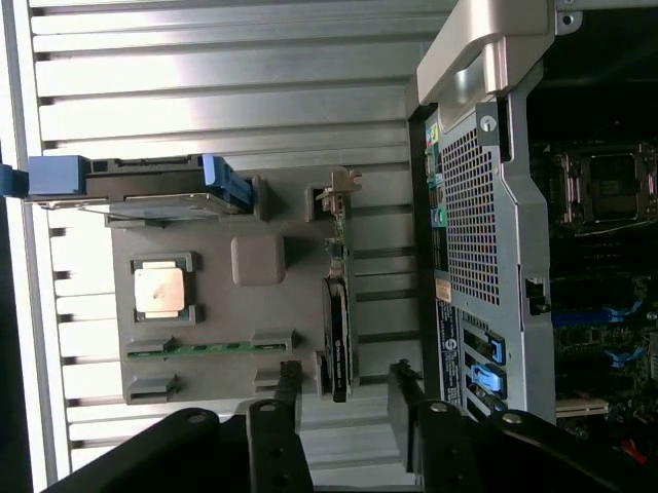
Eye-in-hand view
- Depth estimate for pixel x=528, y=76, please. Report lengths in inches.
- About 8.7in from the camera.
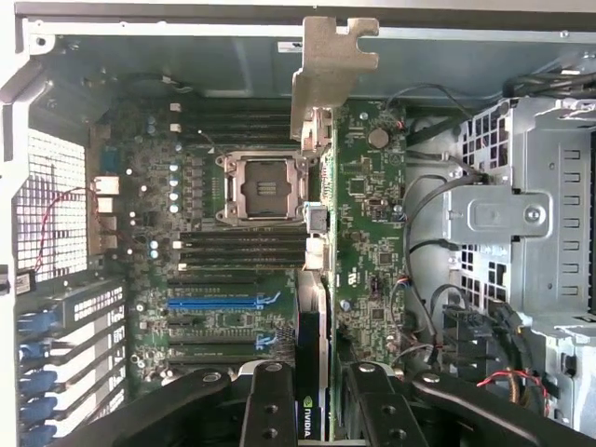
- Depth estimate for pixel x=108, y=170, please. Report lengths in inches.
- About 14.1in from the camera.
